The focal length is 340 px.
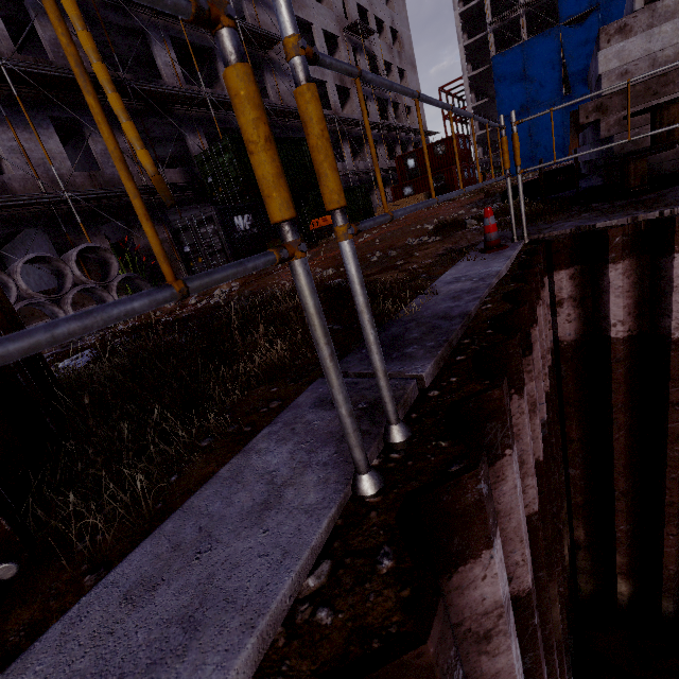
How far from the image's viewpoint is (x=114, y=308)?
0.53 metres

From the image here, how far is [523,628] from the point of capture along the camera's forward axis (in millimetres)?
1896

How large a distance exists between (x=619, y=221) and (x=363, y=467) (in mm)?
4360

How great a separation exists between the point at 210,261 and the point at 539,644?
13710mm

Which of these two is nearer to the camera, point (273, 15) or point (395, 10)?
point (273, 15)

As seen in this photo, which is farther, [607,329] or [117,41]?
[117,41]

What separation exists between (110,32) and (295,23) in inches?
930

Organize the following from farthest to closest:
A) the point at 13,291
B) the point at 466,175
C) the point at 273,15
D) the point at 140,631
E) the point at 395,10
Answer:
the point at 395,10 → the point at 466,175 → the point at 273,15 → the point at 13,291 → the point at 140,631

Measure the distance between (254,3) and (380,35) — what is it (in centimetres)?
2426

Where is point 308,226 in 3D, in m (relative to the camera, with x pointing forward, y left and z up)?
(18.14, 1.67, 6.04)

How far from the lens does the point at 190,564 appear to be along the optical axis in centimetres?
100

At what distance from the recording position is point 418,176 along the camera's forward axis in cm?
3306

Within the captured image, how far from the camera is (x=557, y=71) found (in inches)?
1752

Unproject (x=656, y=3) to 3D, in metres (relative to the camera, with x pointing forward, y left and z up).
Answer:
(4.71, -4.39, 4.66)

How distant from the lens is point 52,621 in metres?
1.04

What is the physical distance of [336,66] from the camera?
42.9 inches

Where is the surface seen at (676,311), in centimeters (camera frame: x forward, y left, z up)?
(348, -345, 29)

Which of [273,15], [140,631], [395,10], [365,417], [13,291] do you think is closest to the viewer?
[140,631]

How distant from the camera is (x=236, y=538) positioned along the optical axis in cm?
105

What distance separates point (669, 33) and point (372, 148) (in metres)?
6.68

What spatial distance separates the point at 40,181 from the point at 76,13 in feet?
19.1

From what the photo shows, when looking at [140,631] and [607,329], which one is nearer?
[140,631]

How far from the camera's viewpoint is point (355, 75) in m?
1.20
